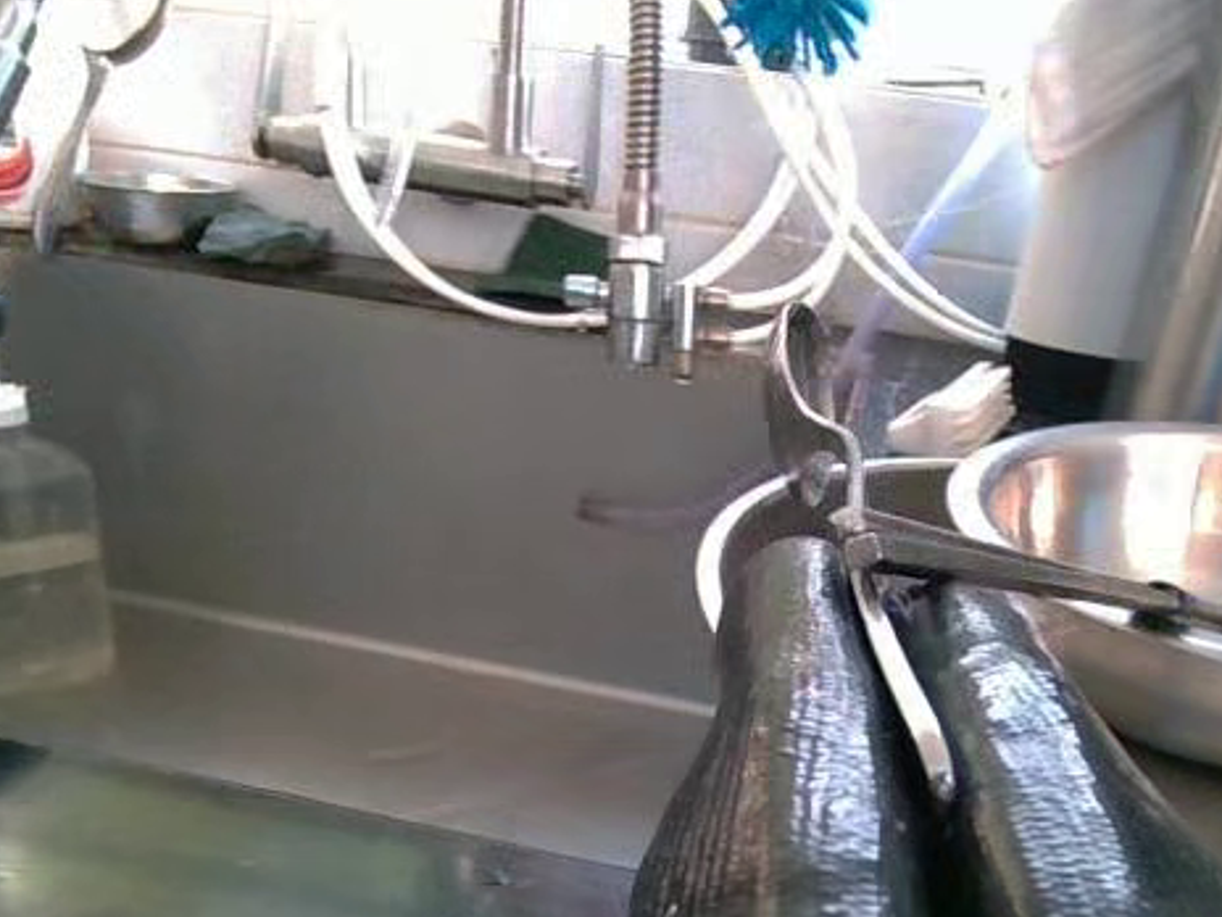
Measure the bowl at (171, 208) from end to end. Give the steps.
Physical size ≈ 8.1 cm
Endpoints: (88, 208), (233, 208)
Size in the image = 233 - 88 = 145 px
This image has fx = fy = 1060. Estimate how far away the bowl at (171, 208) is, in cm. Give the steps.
Distance = focal length * physical size / size in the image = 1060 * 8.1 / 145 = 59.2 cm
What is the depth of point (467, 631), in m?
0.620
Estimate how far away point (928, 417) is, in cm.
35.7
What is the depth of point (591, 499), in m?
0.573
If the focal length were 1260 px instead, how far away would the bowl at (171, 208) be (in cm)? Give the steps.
Distance = focal length * physical size / size in the image = 1260 * 8.1 / 145 = 70.4 cm
